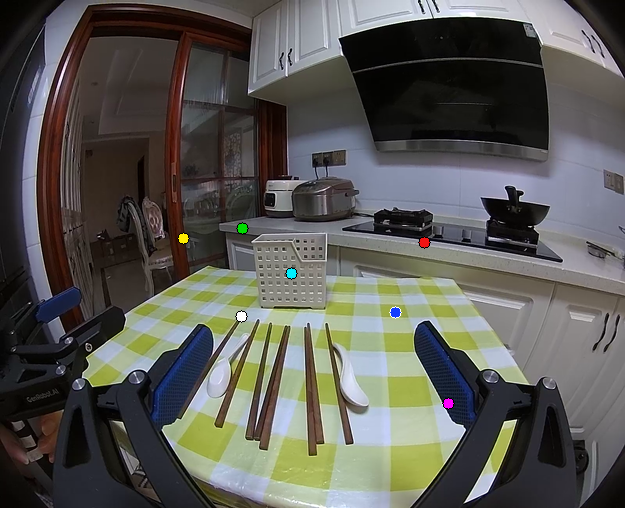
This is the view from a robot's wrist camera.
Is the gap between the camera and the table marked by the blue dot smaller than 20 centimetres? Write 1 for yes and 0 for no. 0
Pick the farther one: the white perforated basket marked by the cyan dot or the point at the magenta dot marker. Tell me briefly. The white perforated basket marked by the cyan dot is the farther one.
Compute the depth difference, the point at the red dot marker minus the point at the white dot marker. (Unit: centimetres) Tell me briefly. Depth difference is 18.5 centimetres.
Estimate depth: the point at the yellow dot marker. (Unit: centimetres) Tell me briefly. Approximately 123.8 centimetres.
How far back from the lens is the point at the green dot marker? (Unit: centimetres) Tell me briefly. Around 116.8 centimetres.
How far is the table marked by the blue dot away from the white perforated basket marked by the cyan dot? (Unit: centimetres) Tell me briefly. Just about 22.9 centimetres.
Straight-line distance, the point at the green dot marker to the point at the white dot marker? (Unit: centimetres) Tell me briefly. 77.1 centimetres or so.
